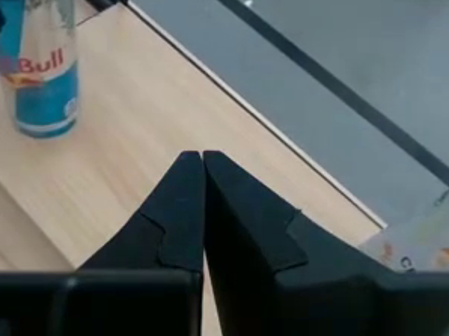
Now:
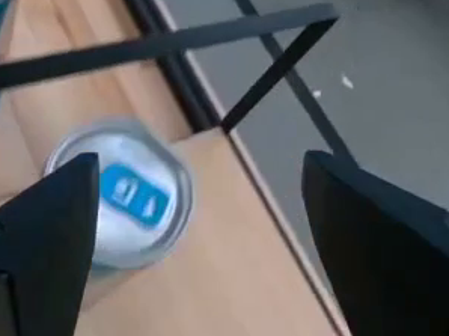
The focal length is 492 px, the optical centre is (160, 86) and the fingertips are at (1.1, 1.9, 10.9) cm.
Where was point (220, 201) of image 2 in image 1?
[136, 48]
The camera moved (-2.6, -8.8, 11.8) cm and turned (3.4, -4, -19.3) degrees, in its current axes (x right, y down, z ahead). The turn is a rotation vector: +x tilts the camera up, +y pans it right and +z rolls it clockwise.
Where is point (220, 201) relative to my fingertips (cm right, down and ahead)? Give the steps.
Match in image 1: (136, 48)
Lens distortion: small
Corrected for the turn = (136, 48) rotated by (-3.4, 4, 19.3) degrees = (179, 77)
Parallax in y = 77 - 201 = -124 px
Pixels from centre = 77 - 86 = -9 px
Depth = (focal length × move down - pixels from centre × move ahead) / parallax = (492 × (-8.8) - (-9) × 11.8) / (-124) = (-4329.6 - (-106.2)) / (-124) = -4223.4 / (-124) = 34.1 cm
Right of the camera = (x - centre x) × depth / focal length = (220 - 160) × 34.1 / 492 = 4.2 cm
Down from the camera = (y - centre y) × depth / focal length = (201 - 86) × 34.1 / 492 = 8.0 cm
Offset = (right, down, depth) - fingertips = (4.2, 8.0, 34.1) - (1.1, 1.9, 10.9) = (3.1, 6.1, 23.2) cm
Is that point where the fingertips would close? no
